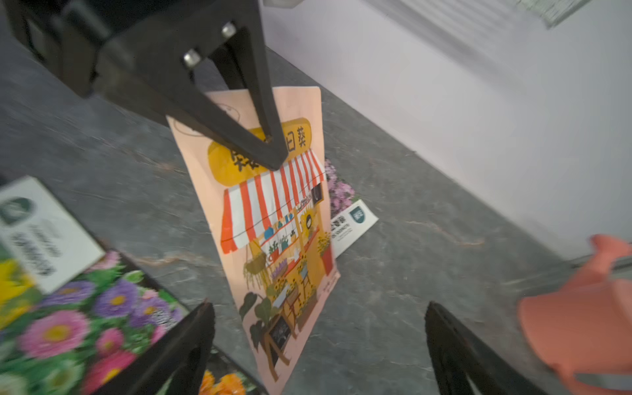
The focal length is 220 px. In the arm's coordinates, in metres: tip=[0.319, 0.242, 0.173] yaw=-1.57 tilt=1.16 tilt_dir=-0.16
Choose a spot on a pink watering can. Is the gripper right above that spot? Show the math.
Pink watering can: pixel (576, 321)
Where the gripper would land: (281, 340)
Error right in the picture ≈ 0.403 m
Error up in the picture ≈ 0.040 m
Picture right, in the arm's axes = (cos(yaw), sin(yaw)) = (cos(-1.57), sin(-1.57)) = (0.001, -1.000)
Picture up, in the arm's axes = (-sin(yaw), cos(yaw)) = (1.000, 0.001)
Move = error right * picture right + error up * picture up = 0.403 * (0.001, -1.000) + 0.040 * (1.000, 0.001) = (0.040, -0.403) m
Goal = tip + move = (0.319, 0.242) + (0.040, -0.403) = (0.359, -0.161) m
Distance to move = sqrt(0.040^2 + (-0.403)^2) = 0.405 m
Lined up (within 0.02 m)? 0.405 >= 0.02, so no
